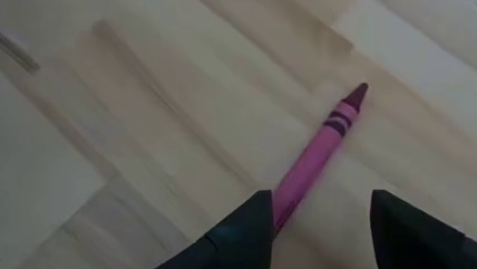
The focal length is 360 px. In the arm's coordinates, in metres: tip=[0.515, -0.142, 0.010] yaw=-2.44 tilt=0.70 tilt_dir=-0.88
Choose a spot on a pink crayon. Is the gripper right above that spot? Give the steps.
Pink crayon: at (312, 157)
Spot straight below the gripper: (321, 209)
Offset right in the picture ≈ -0.003 m
Offset up in the picture ≈ 0.016 m
Picture right, in the arm's axes = (cos(yaw), sin(yaw)) = (cos(-2.44), sin(-2.44)) = (-0.764, -0.645)
Picture up, in the arm's axes = (-sin(yaw), cos(yaw)) = (0.645, -0.764)
Move = offset right × picture right + offset up × picture up = -0.003 × (-0.764, -0.645) + 0.016 × (0.645, -0.764) = (0.013, -0.010) m
Goal = tip + move = (0.515, -0.142) + (0.013, -0.010) = (0.528, -0.152) m
Length of the move = √(0.013² + (-0.010)²) = 0.016 m
Lined up (within 0.02 m)? 0.016 < 0.02, so yes
